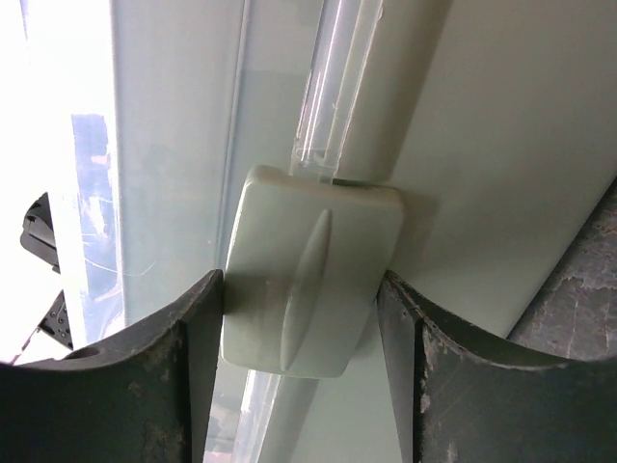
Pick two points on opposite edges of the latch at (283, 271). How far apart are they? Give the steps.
True size ≈ 5.3 cm
Opposite edges: (227, 261), (377, 289)
Apparent size = √((377 − 227)² + (289 − 261)²) = 153 px
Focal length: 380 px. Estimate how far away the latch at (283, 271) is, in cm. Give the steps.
Distance from the camera = focal length × true size ÷ apparent size = 380 × 5.3 ÷ 153 = 13.2 cm
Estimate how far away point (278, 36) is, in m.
0.127
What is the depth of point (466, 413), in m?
0.064
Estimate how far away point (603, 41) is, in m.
0.115
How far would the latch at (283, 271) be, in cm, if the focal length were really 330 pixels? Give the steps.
Distance from the camera = focal length × true size ÷ apparent size = 330 × 5.3 ÷ 153 = 11.4 cm
